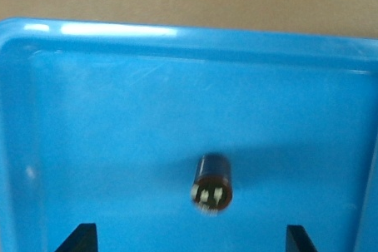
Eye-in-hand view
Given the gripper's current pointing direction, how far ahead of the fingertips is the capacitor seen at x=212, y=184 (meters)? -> Approx. 0.06 m
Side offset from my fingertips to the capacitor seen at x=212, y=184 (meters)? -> Right 0.01 m
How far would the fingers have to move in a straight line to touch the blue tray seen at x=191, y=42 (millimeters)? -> Approx. 131 mm
